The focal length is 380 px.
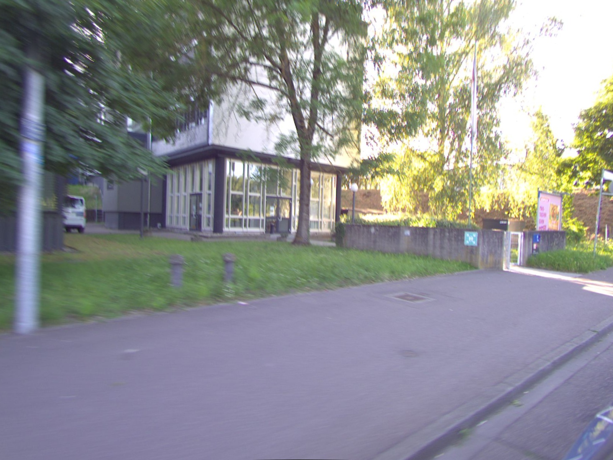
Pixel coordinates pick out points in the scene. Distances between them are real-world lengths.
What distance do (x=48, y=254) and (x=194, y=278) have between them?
14.9 feet

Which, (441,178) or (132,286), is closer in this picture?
(132,286)

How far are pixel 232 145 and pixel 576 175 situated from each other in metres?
21.4

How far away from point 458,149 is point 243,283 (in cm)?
1984

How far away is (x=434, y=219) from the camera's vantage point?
19131 millimetres

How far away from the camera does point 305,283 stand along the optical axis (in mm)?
7459

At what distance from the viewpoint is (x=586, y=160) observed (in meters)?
24.0

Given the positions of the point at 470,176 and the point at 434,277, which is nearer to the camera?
the point at 434,277

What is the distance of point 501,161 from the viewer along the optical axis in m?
25.2

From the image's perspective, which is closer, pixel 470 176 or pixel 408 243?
pixel 408 243

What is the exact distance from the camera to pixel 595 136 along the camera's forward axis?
2264cm

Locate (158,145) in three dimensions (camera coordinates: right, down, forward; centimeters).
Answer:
(-1018, -560, 2591)

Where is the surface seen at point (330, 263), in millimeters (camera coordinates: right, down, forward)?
(557, 738, 8715)

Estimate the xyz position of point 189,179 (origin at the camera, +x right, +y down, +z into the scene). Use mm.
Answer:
(-9062, -3786, 29345)

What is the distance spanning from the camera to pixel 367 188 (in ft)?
156

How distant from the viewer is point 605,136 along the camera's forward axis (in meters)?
22.3

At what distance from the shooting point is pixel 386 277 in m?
8.87

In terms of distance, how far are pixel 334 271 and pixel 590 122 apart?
22.9 metres

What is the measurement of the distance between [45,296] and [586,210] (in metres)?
43.8

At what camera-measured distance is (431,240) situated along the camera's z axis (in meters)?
13.1

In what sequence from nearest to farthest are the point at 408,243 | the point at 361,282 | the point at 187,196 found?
1. the point at 361,282
2. the point at 408,243
3. the point at 187,196

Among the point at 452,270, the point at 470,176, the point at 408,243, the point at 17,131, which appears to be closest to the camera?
the point at 17,131

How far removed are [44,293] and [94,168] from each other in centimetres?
233
